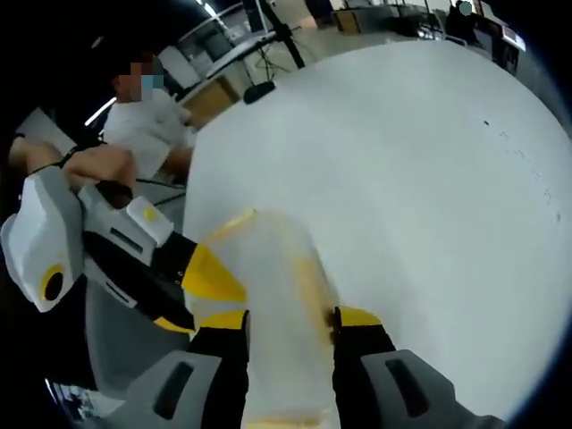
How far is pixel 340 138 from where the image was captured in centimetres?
25.9

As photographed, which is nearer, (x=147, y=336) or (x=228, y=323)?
(x=228, y=323)

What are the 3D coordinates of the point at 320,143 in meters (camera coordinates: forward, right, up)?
(0.270, 0.048, 0.118)

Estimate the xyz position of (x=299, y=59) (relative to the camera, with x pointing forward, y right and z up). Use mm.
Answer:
(591, 45, 692)

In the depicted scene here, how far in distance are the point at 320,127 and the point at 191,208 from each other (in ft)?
0.940

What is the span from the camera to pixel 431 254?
0.485 feet

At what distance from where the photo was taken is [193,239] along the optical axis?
301mm

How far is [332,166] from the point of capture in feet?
0.794

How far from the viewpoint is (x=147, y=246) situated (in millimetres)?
87

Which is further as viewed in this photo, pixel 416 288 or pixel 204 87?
pixel 204 87

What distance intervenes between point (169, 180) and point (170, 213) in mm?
408

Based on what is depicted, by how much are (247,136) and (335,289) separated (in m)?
0.342

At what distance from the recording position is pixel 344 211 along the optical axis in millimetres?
209

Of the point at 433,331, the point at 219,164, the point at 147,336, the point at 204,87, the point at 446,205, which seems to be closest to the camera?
the point at 433,331

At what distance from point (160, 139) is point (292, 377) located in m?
0.785

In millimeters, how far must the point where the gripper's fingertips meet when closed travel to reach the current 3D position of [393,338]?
102

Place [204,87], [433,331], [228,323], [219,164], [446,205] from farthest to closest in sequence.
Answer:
[204,87], [219,164], [446,205], [433,331], [228,323]

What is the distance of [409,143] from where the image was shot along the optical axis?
0.206 meters

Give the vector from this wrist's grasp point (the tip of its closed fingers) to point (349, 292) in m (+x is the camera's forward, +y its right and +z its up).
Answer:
(0.043, 0.047, -0.015)

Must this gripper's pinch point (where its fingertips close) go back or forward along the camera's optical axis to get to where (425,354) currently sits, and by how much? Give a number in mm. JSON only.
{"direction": "back", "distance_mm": 20}

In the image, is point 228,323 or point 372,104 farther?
point 372,104

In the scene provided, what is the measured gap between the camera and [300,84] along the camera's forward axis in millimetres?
396

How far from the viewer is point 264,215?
0.252 meters

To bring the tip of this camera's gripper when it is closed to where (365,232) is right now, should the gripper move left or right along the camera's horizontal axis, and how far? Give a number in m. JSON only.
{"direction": "right", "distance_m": 0.069}

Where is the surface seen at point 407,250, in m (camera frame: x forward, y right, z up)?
(0.161, 0.118, -0.030)

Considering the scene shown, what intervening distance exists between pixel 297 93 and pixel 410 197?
0.362m

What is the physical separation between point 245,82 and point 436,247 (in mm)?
2124
